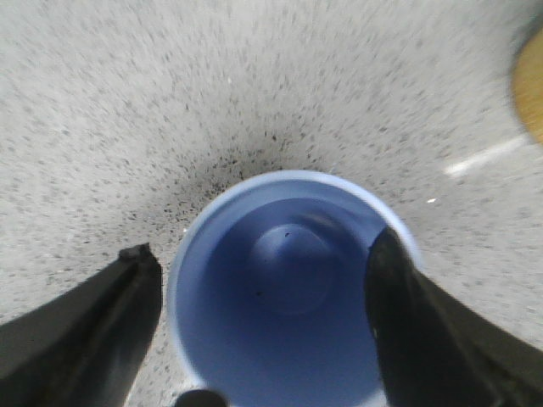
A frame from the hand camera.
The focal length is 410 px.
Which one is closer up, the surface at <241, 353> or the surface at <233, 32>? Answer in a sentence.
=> The closer one is the surface at <241, 353>.
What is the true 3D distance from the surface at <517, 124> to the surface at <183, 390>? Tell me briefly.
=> Looks like 9.1 in.
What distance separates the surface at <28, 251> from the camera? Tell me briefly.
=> About 9.3 in.
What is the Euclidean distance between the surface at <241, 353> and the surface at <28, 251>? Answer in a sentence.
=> That's roughly 6.0 in.
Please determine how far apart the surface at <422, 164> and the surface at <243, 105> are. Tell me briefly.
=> Around 4.2 in.
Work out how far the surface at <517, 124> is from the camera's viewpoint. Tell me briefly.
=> 9.1 in or so.
